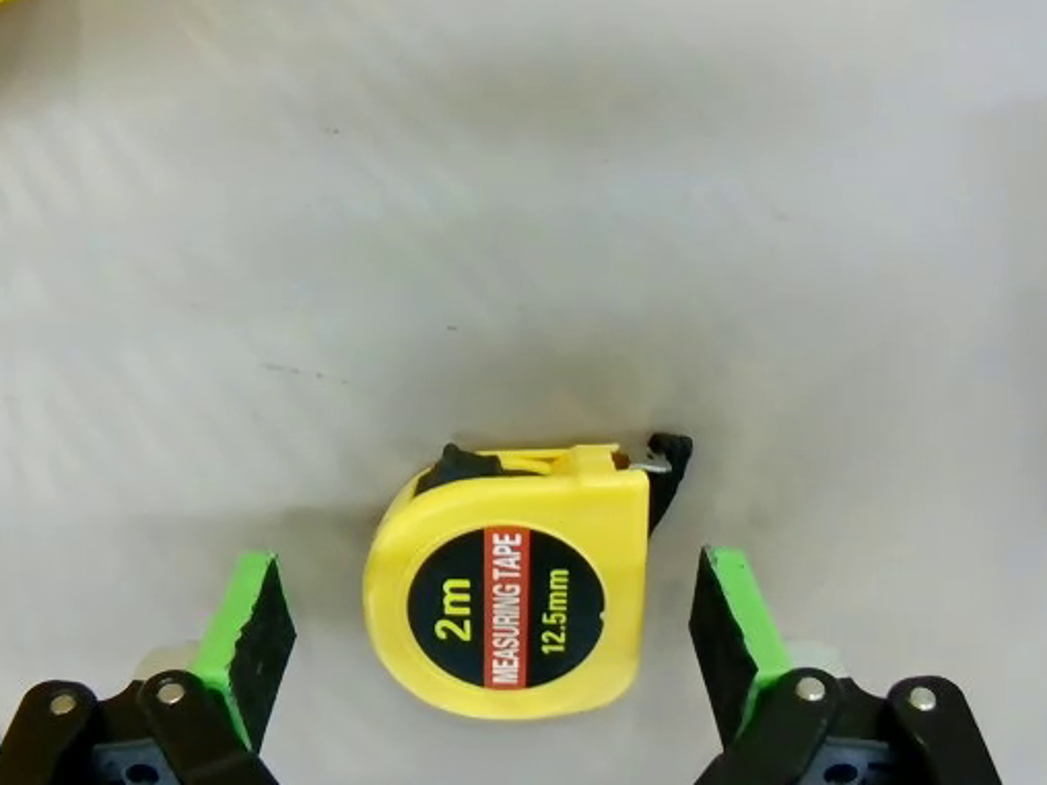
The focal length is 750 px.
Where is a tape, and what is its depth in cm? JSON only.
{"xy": [510, 579], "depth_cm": 14.2}
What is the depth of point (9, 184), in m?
0.145
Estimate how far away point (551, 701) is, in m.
0.148
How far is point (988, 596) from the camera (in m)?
0.170
